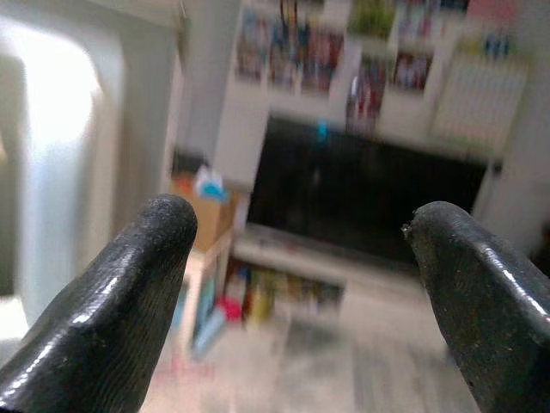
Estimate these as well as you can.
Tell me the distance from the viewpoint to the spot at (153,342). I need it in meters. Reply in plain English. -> Measured from the camera, the spot at (153,342) is 0.08 meters away.
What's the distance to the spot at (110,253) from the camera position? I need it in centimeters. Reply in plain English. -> The camera sees the spot at (110,253) at a depth of 7 centimeters.
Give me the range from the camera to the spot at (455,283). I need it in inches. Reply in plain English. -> The estimated depth of the spot at (455,283) from the camera is 3 inches.
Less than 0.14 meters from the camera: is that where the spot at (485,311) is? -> Yes.
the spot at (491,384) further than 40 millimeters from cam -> Yes.
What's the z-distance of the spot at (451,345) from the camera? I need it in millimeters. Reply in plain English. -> In camera coordinates, the spot at (451,345) has a depth of 81 millimeters.
